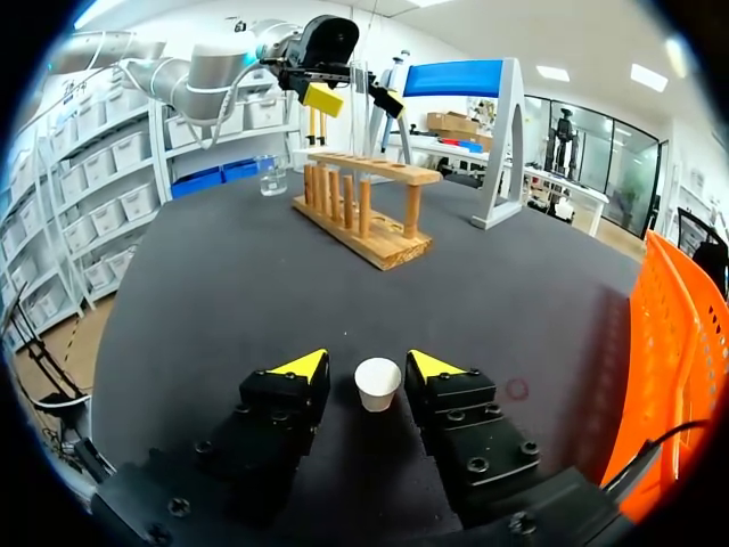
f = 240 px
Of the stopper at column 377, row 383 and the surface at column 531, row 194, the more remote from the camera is the surface at column 531, row 194.
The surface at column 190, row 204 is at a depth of 0.464 metres.
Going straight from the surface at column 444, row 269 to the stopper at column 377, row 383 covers 0.151 metres.
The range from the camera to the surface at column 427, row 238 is 0.249 metres.
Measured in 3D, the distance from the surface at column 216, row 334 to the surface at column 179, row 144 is 1.804 metres.
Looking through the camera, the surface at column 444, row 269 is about 0.224 metres away.
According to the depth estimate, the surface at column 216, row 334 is 0.149 metres from the camera.
